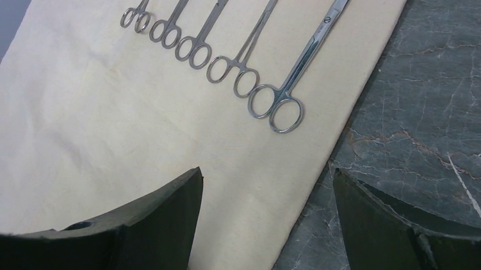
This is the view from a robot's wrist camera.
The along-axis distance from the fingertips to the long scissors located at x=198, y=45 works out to 181 millimeters.
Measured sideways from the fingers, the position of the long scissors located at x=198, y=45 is 73 millimeters left.
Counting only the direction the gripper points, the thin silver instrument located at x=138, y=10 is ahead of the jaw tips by 270 millimeters.
